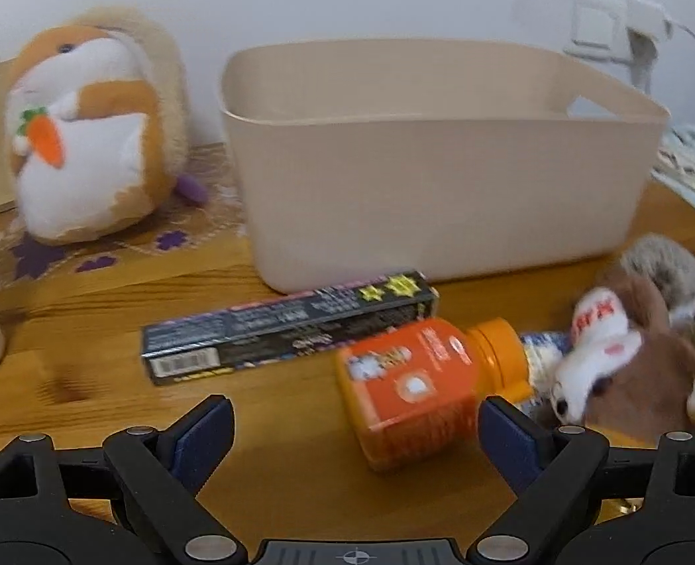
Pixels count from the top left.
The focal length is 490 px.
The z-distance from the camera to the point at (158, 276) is 0.327 m.
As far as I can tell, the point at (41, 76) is 0.276 m from the camera.
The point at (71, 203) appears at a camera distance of 0.306 m.
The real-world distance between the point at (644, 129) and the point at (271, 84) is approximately 0.289 m.
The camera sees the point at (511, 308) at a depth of 0.300 m.
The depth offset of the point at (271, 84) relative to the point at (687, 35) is -0.189 m.
